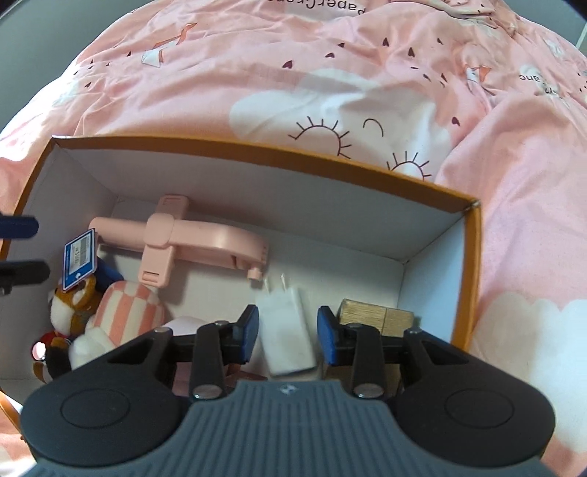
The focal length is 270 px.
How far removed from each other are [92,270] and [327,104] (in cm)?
24.3

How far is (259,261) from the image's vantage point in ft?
0.65

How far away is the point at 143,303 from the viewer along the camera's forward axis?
171 mm

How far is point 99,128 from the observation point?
0.26 metres

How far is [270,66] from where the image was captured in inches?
9.12

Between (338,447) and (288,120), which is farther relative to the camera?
(288,120)

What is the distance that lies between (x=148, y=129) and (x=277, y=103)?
0.442ft

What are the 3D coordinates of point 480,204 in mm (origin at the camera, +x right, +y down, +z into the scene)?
(85, -19, 100)

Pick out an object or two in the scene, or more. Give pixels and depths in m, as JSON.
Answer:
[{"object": "striped plush", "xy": [128, 312], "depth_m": 0.161}, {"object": "orange-rimmed box", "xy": [256, 152], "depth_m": 0.118}, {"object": "wooden block", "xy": [374, 317], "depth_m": 0.146}, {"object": "small brown-and-white plush", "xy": [72, 304], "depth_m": 0.160}, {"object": "pink selfie stick", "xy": [206, 239], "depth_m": 0.187}, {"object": "white charger", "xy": [286, 330], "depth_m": 0.138}]

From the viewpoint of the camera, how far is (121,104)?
26.1 centimetres

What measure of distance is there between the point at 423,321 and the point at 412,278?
0.05 metres

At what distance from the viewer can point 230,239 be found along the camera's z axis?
7.36 inches

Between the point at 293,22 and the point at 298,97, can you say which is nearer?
the point at 298,97

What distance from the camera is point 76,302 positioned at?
0.528 feet

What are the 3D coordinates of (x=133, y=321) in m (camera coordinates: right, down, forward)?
(-0.106, 0.050, 0.162)

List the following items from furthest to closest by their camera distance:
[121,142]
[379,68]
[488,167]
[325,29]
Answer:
[325,29] > [379,68] > [488,167] > [121,142]

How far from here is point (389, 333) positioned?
0.473 feet

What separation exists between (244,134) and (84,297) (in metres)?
0.19
